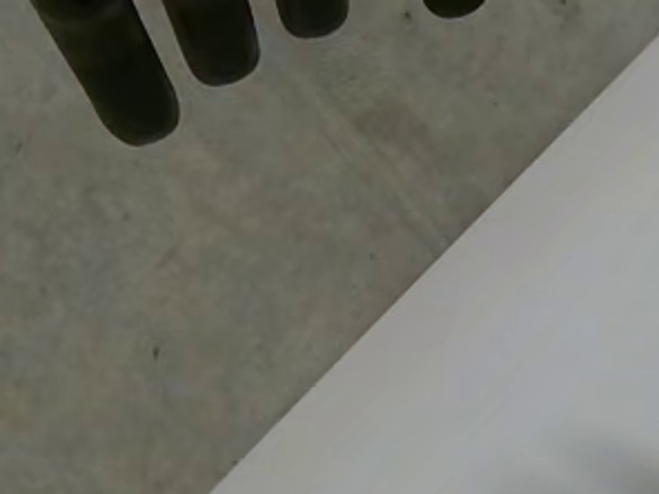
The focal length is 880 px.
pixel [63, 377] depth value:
63.0 cm
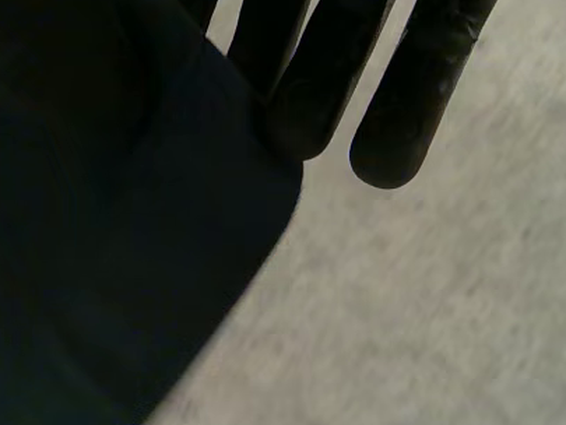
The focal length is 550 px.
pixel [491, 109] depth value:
58.4 cm
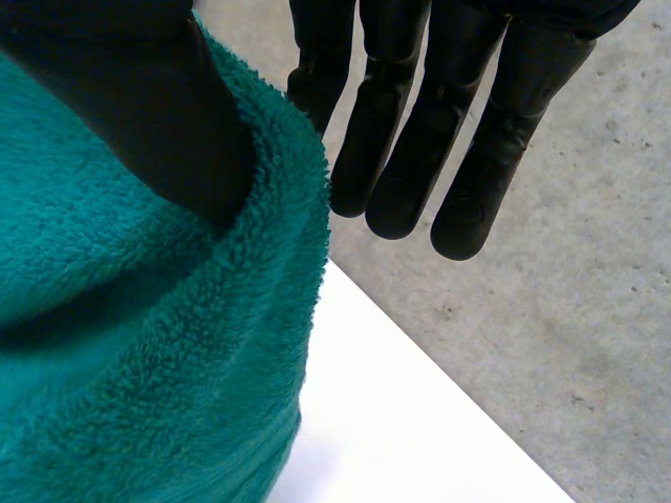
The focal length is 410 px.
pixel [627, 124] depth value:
51.0 cm
